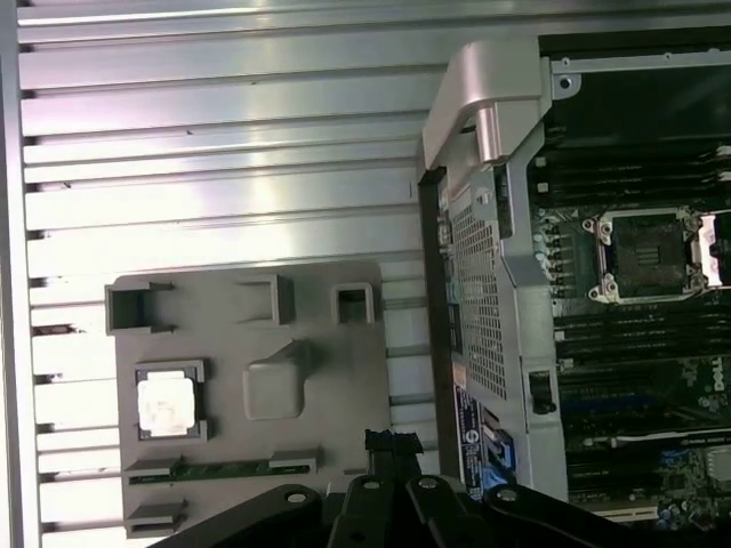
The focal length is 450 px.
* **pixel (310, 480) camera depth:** 14.2 inches
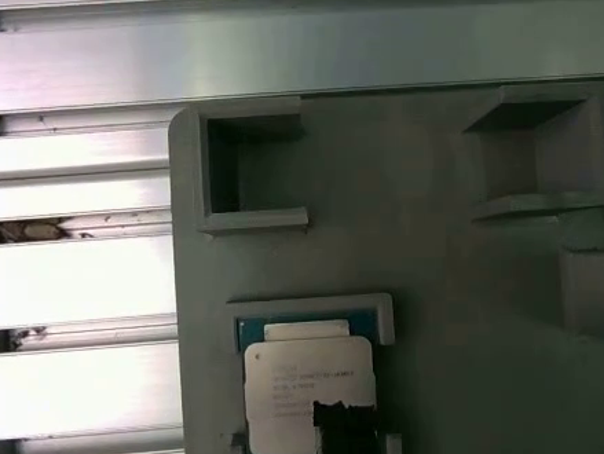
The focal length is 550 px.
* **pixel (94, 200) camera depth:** 8.0 inches
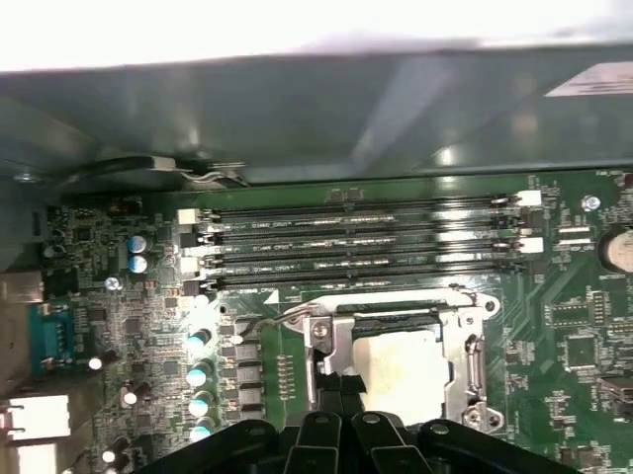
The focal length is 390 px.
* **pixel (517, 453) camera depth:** 3.8 inches
